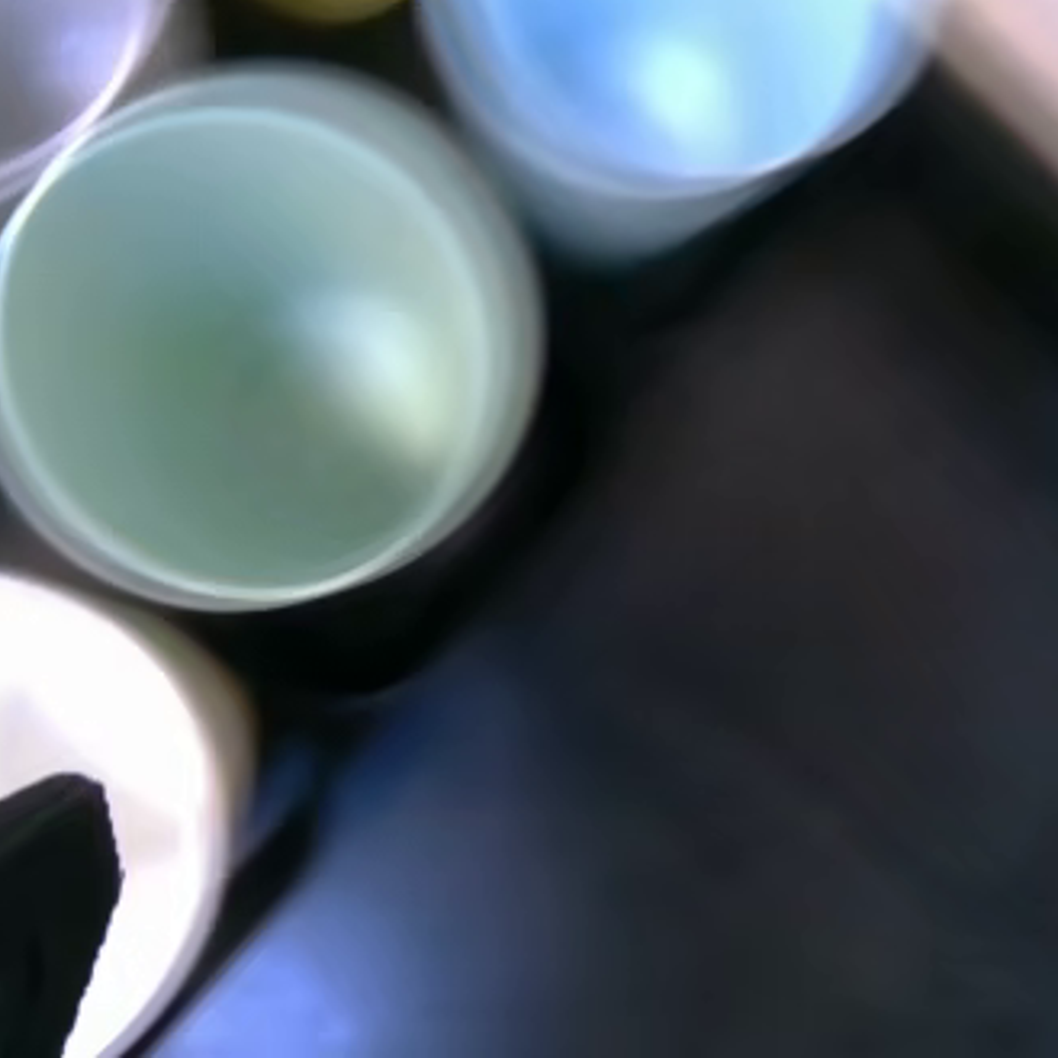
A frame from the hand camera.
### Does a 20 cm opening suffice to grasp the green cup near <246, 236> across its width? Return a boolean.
true

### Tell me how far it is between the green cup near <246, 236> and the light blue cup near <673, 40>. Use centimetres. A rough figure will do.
7 cm

